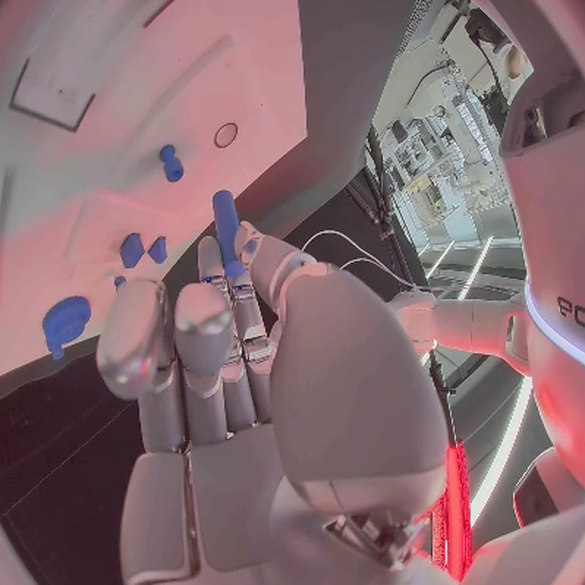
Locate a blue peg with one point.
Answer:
(225, 225)

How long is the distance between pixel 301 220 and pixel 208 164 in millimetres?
473

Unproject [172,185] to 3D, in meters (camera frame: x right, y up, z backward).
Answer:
(-0.104, 0.076, -0.145)

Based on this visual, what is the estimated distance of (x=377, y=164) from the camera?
1.776ft

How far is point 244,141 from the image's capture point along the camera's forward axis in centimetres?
16.9

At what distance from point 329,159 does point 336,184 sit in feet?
0.62

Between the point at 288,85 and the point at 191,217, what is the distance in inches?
6.03

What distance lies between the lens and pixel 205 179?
175 millimetres

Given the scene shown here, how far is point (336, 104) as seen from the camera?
0.21m

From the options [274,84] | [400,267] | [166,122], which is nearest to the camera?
[166,122]

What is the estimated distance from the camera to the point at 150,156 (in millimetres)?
107

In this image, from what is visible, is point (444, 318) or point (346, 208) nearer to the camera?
point (444, 318)

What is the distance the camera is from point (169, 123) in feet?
0.33

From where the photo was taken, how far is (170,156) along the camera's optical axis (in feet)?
0.37

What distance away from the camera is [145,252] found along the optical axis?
184mm

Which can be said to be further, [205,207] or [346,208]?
[346,208]

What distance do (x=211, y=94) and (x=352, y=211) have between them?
2.062 ft

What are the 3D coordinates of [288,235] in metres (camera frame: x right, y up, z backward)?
(-0.015, 0.150, -0.643)
